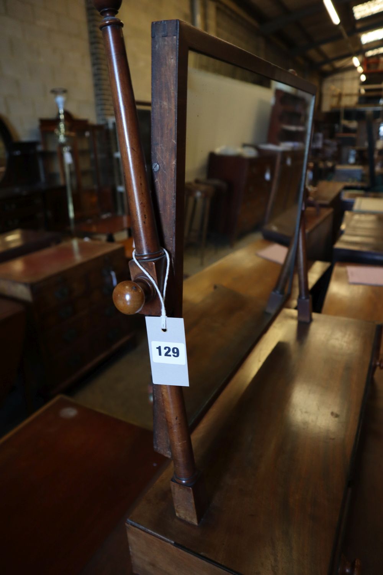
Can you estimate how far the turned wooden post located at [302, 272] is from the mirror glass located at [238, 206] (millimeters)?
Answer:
Roughly 191mm.
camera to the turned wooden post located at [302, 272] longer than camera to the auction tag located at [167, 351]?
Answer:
Yes
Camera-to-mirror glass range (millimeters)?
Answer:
It's about 806mm away.
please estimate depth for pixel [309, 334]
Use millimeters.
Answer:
About 882mm from the camera.
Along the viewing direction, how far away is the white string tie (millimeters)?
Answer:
Estimated at 477mm.
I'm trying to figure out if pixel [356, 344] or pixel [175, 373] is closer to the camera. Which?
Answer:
Pixel [175, 373], I think.
